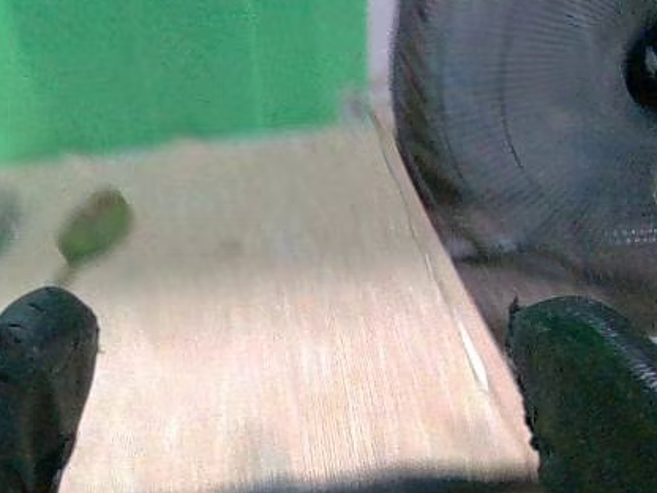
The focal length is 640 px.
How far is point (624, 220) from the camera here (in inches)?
24.29

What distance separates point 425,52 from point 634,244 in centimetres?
27.3

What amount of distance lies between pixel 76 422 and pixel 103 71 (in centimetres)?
43.4

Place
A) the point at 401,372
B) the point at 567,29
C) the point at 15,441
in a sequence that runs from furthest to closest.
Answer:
the point at 567,29, the point at 401,372, the point at 15,441

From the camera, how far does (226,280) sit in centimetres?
33.9

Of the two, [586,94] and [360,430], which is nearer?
[360,430]

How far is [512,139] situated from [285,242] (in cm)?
28.7

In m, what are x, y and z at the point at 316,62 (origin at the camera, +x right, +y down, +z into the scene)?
(-0.010, -0.136, 0.478)

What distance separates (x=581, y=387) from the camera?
8.3 centimetres

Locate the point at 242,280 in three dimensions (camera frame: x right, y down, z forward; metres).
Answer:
(-0.047, 0.018, 0.338)

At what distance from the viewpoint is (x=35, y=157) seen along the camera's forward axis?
0.499 meters

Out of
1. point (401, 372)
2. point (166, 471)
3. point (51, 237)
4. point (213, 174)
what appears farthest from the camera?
point (213, 174)

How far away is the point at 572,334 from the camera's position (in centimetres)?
8.7

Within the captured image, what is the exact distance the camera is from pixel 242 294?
0.327 m

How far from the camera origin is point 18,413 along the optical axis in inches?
2.73

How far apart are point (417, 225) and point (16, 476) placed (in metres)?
0.321

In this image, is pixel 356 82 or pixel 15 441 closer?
pixel 15 441

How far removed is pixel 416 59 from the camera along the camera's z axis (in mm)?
573

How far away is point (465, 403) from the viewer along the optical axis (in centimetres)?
25.7

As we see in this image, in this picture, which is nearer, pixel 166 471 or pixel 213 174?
pixel 166 471

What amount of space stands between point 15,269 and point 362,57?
0.934 feet

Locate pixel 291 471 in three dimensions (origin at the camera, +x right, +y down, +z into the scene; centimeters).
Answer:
(-1.4, 8.4, 23.3)
